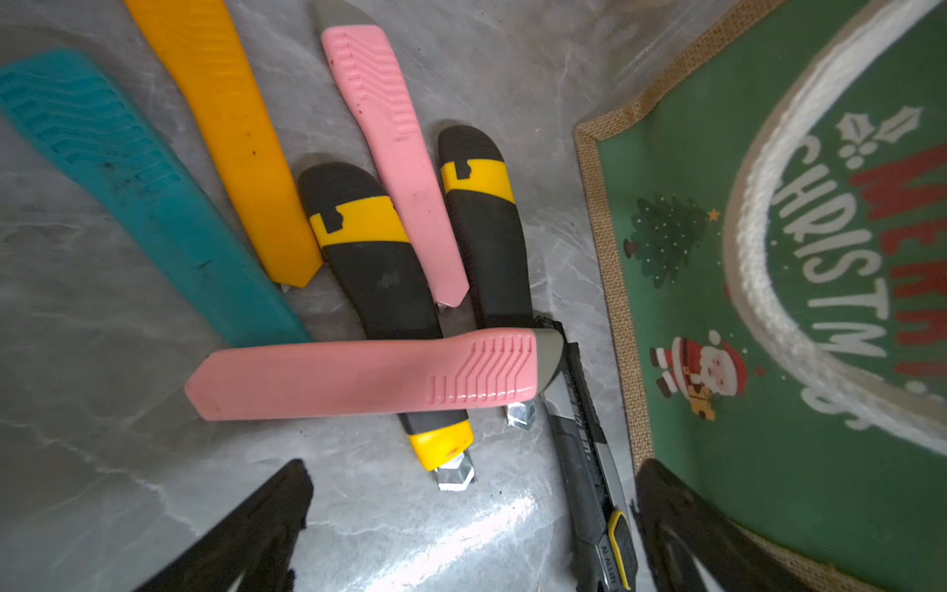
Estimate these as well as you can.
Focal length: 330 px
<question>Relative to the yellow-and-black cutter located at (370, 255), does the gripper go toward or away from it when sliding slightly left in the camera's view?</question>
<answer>toward</answer>
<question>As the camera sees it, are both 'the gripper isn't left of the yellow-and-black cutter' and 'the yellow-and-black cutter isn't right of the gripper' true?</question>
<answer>yes</answer>
